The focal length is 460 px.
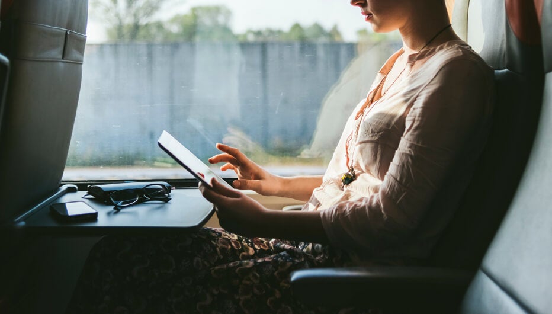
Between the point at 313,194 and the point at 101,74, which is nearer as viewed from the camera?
the point at 313,194

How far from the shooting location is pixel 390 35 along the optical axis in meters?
1.80

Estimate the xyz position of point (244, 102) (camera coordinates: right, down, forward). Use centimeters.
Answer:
(-12, -21, 182)

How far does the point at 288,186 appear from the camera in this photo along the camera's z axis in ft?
4.98

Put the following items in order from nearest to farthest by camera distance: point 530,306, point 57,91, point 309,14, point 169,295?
point 530,306 < point 169,295 < point 57,91 < point 309,14

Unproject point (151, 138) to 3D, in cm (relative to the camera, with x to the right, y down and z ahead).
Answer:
(-49, -7, 183)

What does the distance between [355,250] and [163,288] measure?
1.47ft

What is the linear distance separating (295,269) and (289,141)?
0.83 metres

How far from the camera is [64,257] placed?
174 cm

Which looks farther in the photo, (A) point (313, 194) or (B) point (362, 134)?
(A) point (313, 194)

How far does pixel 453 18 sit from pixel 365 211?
2.68ft

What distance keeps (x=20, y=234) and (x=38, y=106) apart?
32cm

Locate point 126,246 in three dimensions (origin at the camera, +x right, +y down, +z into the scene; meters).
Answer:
(-0.36, 0.21, 1.12)

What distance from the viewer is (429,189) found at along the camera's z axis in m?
0.93

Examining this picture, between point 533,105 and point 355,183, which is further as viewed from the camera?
point 355,183

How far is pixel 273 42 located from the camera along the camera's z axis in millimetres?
1809

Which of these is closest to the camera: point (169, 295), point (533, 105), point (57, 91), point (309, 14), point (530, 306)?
point (530, 306)

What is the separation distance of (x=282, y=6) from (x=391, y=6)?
0.71 metres

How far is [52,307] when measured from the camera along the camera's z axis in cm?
174

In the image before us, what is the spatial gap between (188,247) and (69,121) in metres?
0.60

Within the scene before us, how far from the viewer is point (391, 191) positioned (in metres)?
0.96

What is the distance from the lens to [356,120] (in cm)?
135

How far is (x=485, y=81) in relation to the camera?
0.96 metres
